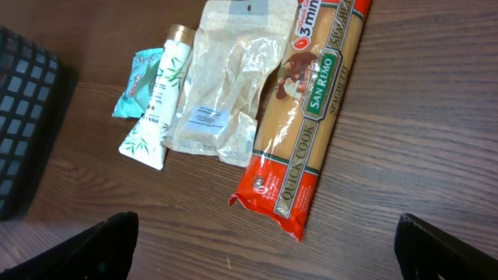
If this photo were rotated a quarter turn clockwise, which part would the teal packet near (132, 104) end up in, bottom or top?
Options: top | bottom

top

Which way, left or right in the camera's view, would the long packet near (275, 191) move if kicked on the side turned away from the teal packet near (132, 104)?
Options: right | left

left

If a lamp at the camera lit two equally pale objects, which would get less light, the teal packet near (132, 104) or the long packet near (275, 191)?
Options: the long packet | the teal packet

the teal packet

